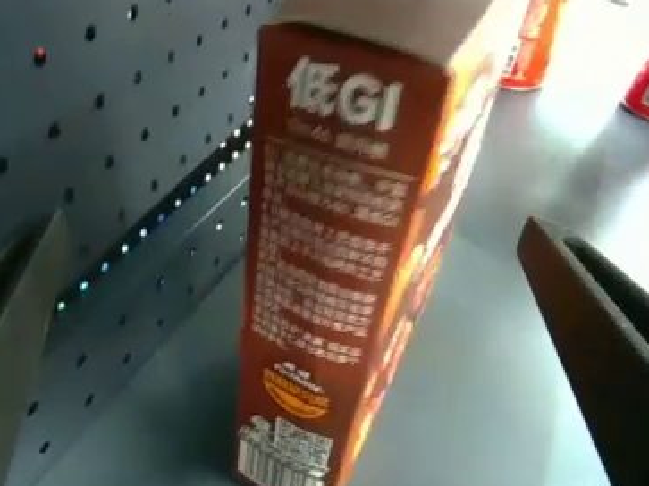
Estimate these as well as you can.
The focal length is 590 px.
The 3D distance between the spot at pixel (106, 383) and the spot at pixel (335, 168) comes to 16cm.
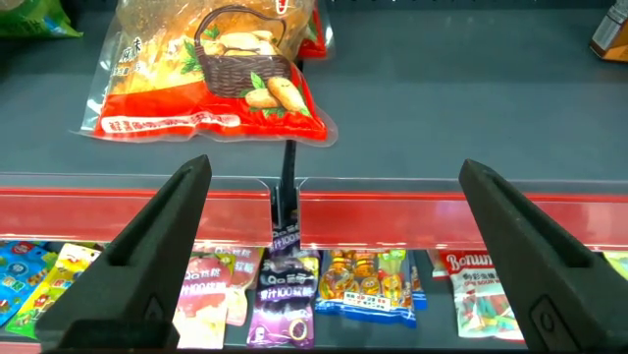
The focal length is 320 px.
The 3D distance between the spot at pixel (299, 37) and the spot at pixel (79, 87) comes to 22cm.
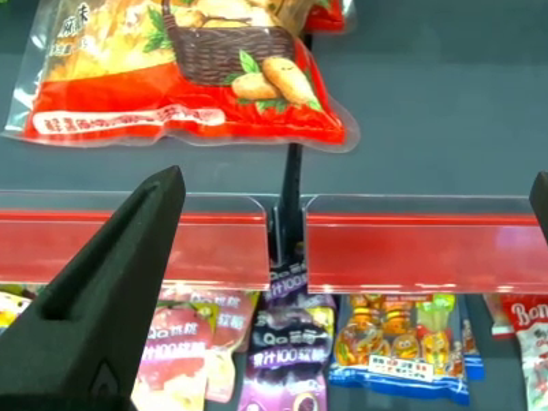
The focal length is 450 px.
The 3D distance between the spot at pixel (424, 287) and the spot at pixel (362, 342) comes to 39cm.
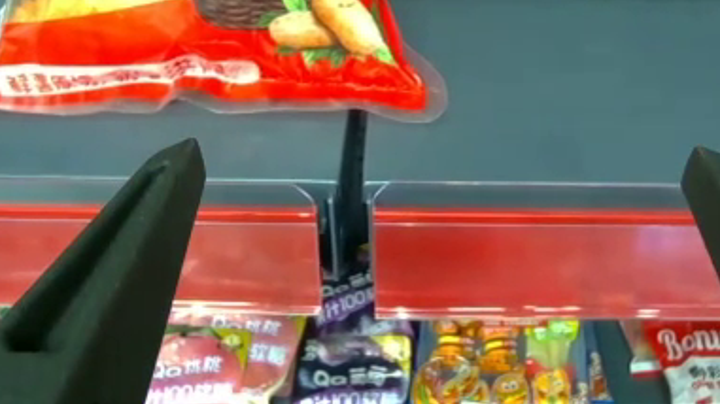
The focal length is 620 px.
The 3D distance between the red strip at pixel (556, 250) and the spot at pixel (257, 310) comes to 11cm.
